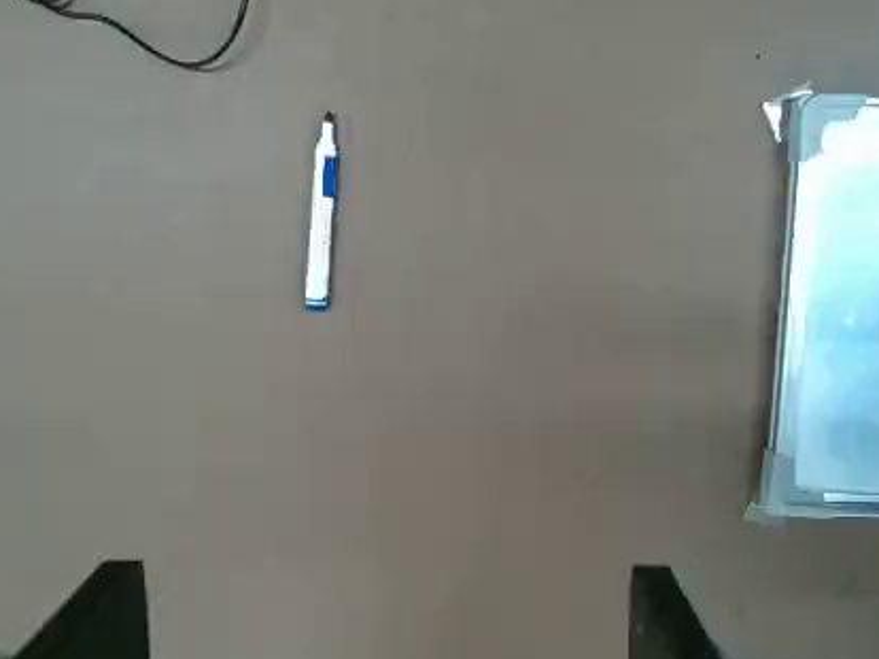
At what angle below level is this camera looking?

83 deg

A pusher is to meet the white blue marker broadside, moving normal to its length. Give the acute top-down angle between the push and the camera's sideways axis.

2 deg

